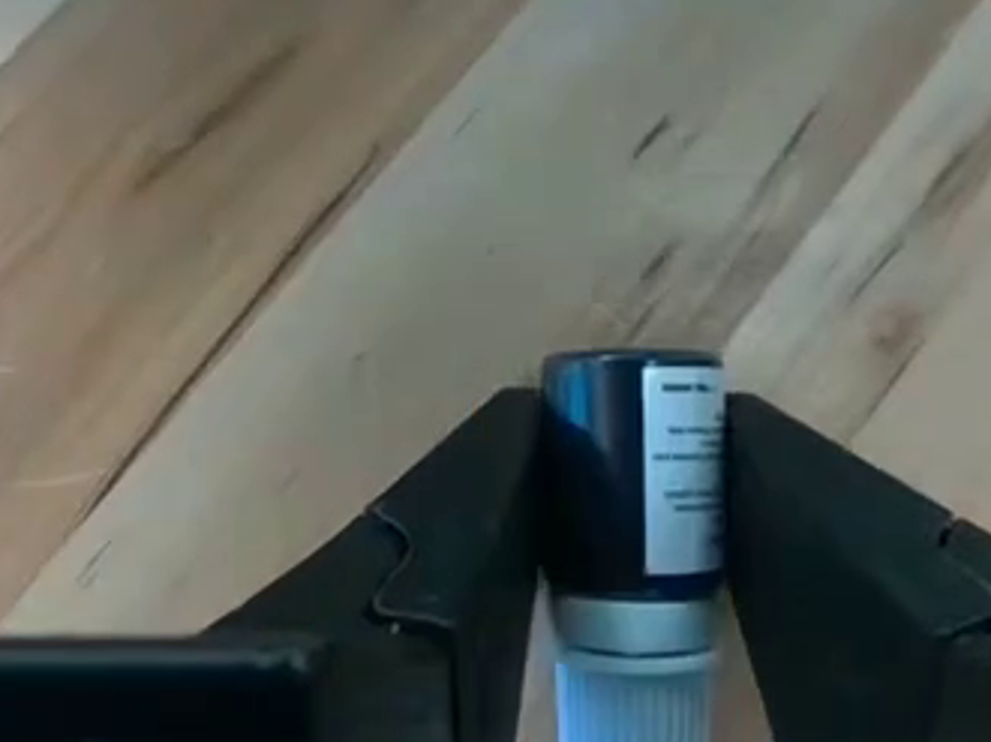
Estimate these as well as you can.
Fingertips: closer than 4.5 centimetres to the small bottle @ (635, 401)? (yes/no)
Yes
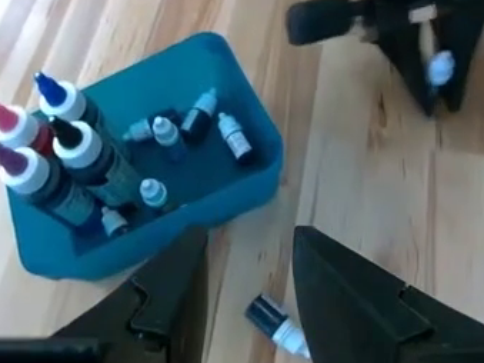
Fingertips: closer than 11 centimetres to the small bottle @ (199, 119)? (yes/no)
No
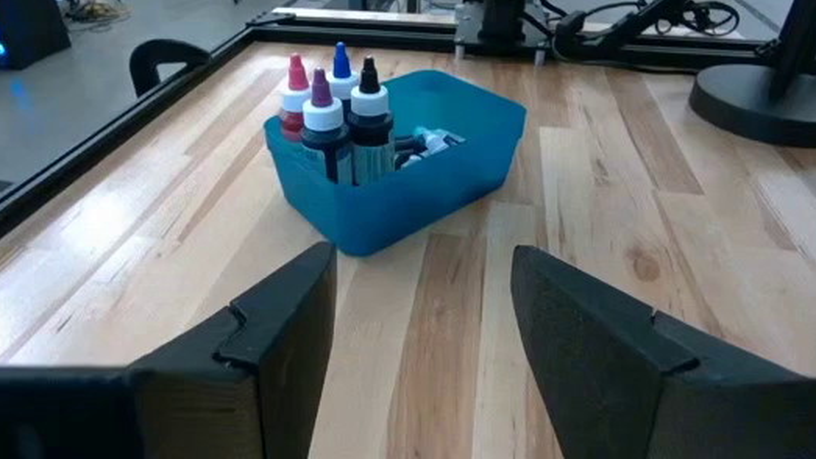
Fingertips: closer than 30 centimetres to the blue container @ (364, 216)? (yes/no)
Yes
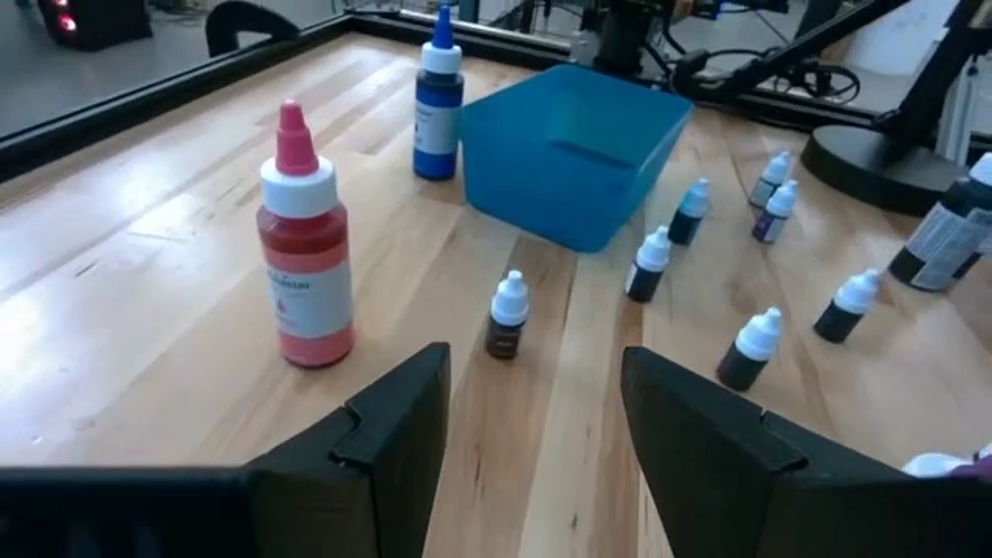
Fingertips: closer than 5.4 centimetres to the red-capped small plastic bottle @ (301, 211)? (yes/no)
No
